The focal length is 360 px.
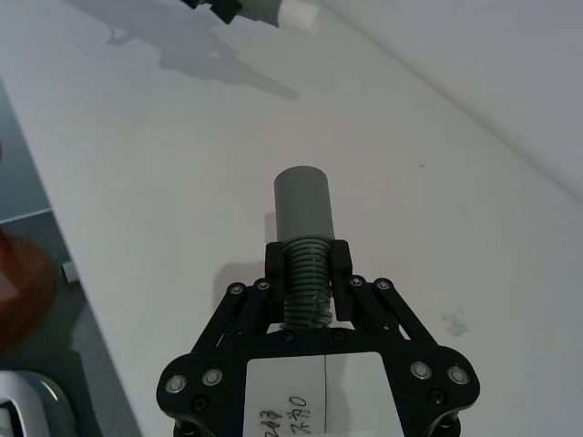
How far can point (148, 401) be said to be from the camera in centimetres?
20.1

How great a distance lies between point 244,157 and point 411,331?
248 millimetres

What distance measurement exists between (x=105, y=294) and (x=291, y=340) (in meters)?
0.168

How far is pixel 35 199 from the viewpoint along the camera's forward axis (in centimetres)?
96.0

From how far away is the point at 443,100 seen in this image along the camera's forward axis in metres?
0.465

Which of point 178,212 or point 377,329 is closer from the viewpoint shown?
point 377,329

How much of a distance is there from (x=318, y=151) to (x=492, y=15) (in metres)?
0.267

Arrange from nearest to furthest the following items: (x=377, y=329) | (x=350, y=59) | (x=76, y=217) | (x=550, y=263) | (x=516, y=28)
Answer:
(x=377, y=329) < (x=76, y=217) < (x=550, y=263) < (x=516, y=28) < (x=350, y=59)

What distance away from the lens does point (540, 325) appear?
278 mm

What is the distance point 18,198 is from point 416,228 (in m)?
1.050

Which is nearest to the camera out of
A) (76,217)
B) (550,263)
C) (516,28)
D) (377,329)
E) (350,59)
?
(377,329)

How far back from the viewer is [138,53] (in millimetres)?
417

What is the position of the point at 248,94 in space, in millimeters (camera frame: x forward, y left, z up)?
(402, 51, 140)

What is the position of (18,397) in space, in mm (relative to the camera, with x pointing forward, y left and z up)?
(602, 466, -304)

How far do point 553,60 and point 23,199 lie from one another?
116.0 cm

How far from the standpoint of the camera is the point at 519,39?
39.9cm

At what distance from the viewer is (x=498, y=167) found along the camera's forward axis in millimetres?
394

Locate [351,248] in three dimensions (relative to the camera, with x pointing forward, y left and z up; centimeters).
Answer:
(29.4, -4.7, -2.5)

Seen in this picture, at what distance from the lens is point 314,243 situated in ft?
0.560

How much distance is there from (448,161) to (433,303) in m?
0.179

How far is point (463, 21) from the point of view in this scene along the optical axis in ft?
1.423

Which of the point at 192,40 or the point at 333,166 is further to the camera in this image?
the point at 192,40

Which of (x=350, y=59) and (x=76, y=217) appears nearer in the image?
(x=76, y=217)
